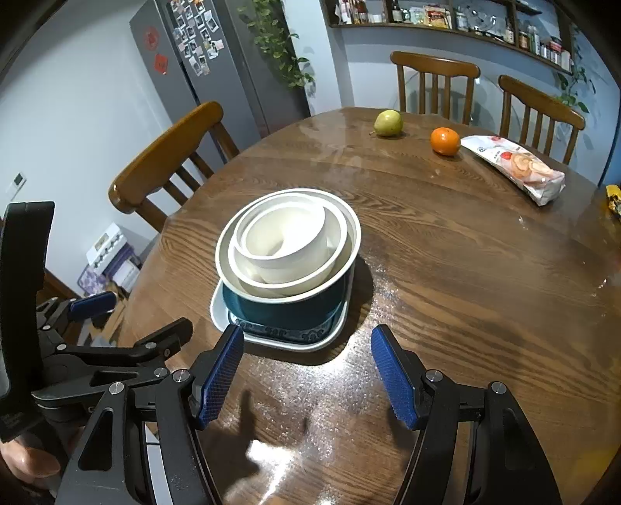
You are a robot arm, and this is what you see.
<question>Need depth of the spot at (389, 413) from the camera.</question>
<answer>0.170 meters</answer>
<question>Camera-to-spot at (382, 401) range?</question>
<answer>0.178 meters</answer>
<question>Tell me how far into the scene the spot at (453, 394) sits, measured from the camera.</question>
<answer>0.066 meters</answer>
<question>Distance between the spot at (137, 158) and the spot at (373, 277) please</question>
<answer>0.510 meters</answer>
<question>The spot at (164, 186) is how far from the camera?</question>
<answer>0.455 meters</answer>
